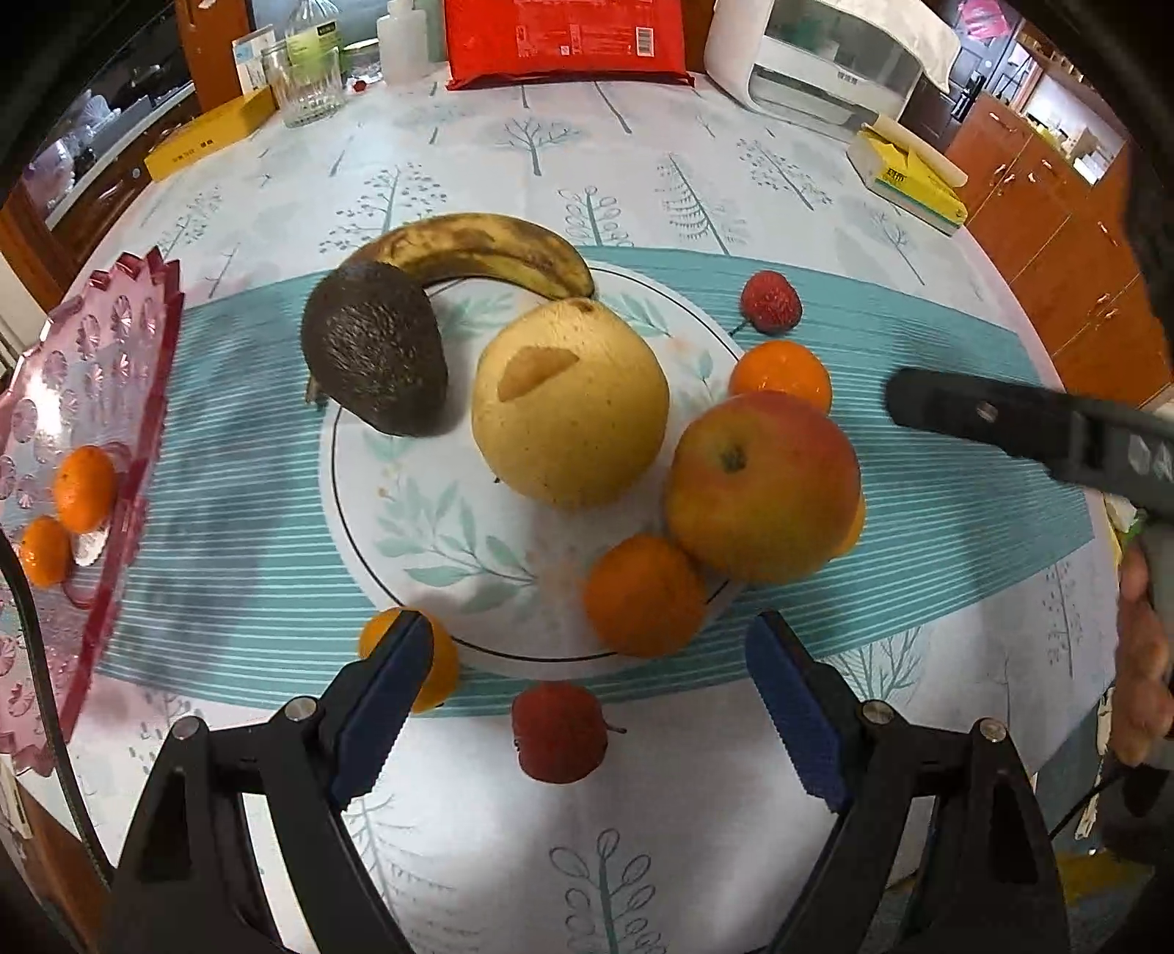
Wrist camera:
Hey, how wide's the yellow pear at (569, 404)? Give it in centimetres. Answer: I'd estimate 6.4 centimetres.
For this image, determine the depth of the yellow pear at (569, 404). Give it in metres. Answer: That's 0.128 metres.
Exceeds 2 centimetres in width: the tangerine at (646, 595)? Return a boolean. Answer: True
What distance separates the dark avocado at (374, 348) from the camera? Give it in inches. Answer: Somewhere near 5.6 inches.
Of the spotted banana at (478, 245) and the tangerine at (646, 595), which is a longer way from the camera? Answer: The spotted banana, by depth.
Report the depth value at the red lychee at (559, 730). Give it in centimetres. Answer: It's 11.7 centimetres away.
